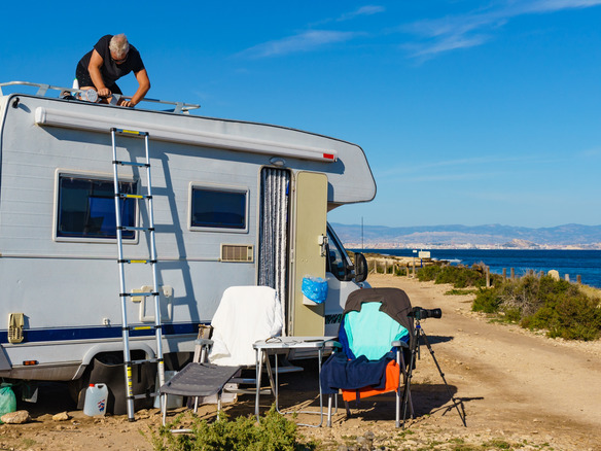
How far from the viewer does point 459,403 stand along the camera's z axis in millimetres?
8069

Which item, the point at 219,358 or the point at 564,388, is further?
the point at 564,388

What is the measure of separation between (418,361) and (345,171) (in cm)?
321

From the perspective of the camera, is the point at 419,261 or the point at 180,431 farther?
the point at 419,261

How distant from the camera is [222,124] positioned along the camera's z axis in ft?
26.6

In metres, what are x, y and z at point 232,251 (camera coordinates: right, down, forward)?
(-0.74, 0.28, 8.15)

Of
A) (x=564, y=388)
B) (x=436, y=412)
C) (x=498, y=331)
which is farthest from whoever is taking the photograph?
(x=498, y=331)

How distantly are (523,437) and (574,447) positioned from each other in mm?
437

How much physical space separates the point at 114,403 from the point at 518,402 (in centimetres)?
428

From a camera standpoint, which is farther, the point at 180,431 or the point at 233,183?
the point at 233,183

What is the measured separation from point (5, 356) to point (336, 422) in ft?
9.99

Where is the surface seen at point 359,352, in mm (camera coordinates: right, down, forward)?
(614, 1319, 7880)

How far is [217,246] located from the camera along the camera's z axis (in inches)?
316

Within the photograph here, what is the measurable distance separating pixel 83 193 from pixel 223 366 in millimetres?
2129

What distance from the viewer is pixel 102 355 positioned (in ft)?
23.6

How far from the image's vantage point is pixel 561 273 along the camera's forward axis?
6415 cm

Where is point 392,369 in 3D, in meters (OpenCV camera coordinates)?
(0.84, 1.31, 6.91)

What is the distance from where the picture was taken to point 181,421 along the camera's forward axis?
6.47 m

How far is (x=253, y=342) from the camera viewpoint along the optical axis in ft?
24.9

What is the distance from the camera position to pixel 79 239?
7.02 meters

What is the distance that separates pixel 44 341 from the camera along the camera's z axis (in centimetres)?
670

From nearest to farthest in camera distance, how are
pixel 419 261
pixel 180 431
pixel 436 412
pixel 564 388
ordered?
1. pixel 180 431
2. pixel 436 412
3. pixel 564 388
4. pixel 419 261

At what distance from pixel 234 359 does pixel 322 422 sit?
1101 millimetres
